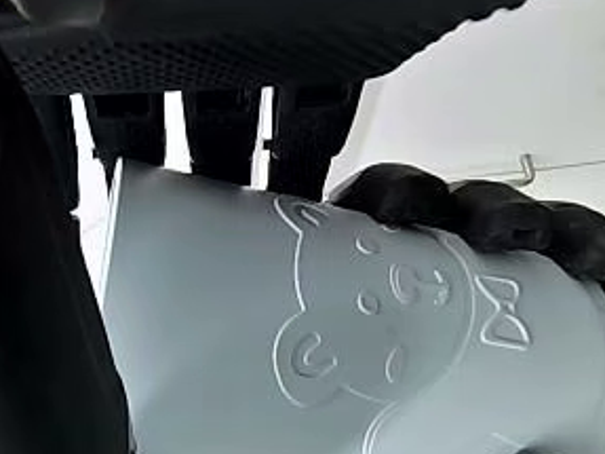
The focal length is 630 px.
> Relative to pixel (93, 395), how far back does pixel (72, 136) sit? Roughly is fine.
Seen from the camera, pixel (72, 136) lies further off than pixel (93, 395) by about 0.04 m.
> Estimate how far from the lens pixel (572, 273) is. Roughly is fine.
The range from the camera to pixel (572, 273) is 0.16 m.
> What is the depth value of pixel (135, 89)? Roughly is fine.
The distance from the camera to pixel (135, 89) comes out to 0.08 m.
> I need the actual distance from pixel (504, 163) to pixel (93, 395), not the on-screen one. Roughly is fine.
From pixel (504, 163) to pixel (93, 395) it is 0.66 m.
